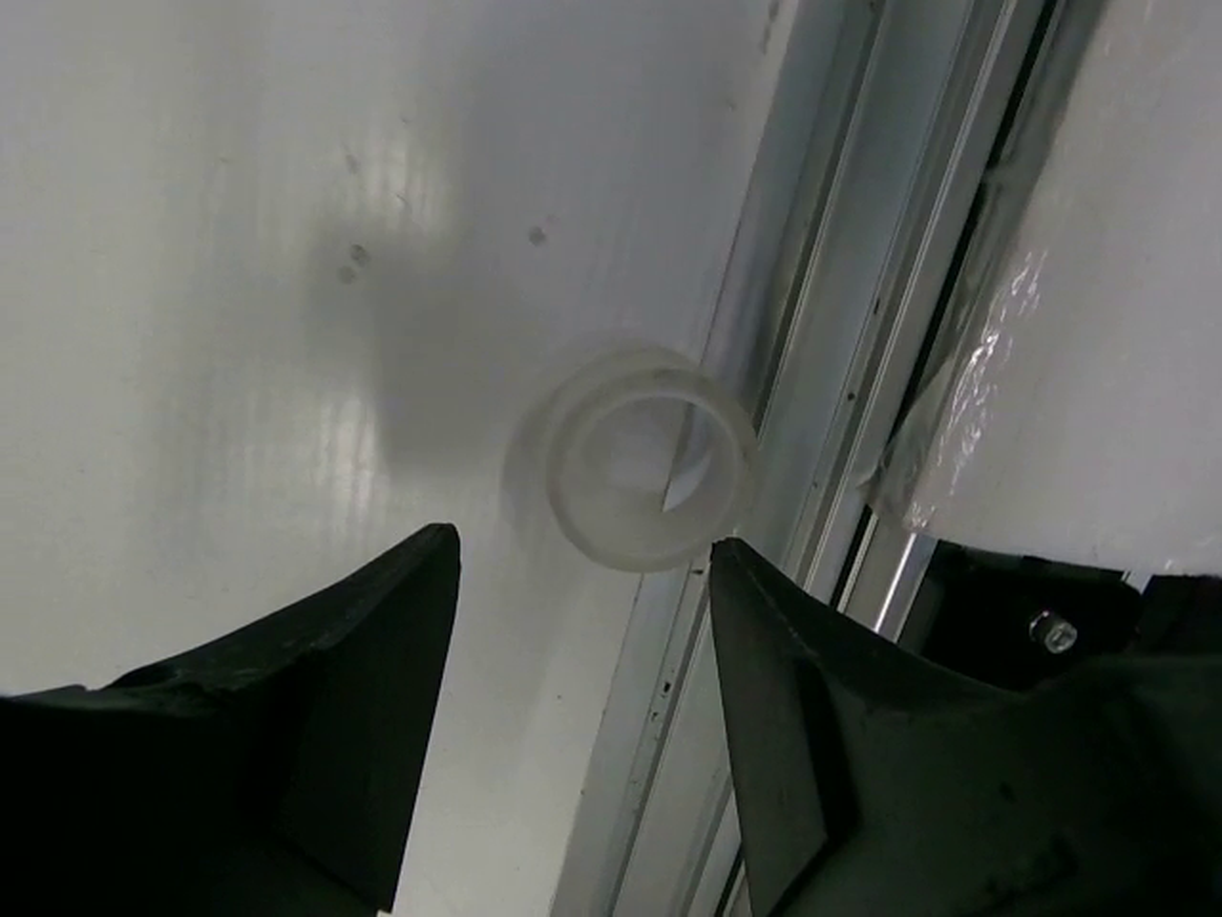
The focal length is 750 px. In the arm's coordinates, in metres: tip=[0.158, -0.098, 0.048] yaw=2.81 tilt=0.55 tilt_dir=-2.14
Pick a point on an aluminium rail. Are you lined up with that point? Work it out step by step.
Aluminium rail: at (802, 440)
Spot straight below the gripper: (569, 498)
Error right in the picture ≈ 0.063 m
Error up in the picture ≈ 0.006 m
Picture right, in the arm's axes = (cos(yaw), sin(yaw)) = (cos(2.81), sin(2.81)) = (-0.946, 0.326)
Picture up, in the arm's axes = (-sin(yaw), cos(yaw)) = (-0.326, -0.946)
Move = error right × picture right + error up × picture up = 0.063 × (-0.946, 0.326) + 0.006 × (-0.326, -0.946) = (-0.062, 0.015) m
Goal = tip + move = (0.158, -0.098) + (-0.062, 0.015) = (0.096, -0.083) m
Length of the move = √((-0.062)² + 0.015²) = 0.064 m
Lined up (within 0.02 m)? 0.064 ≥ 0.02, so no
